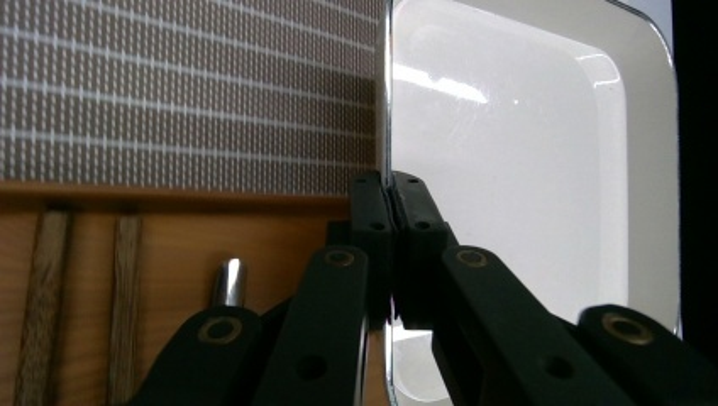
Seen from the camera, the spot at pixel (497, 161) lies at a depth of 15.3 cm.
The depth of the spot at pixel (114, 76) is 10.4 cm.
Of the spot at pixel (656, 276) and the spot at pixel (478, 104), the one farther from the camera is the spot at pixel (656, 276).
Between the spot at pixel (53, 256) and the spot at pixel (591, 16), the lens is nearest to the spot at pixel (53, 256).
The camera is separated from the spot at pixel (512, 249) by 15.5 cm.
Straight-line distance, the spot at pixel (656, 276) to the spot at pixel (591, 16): 12.4 cm.
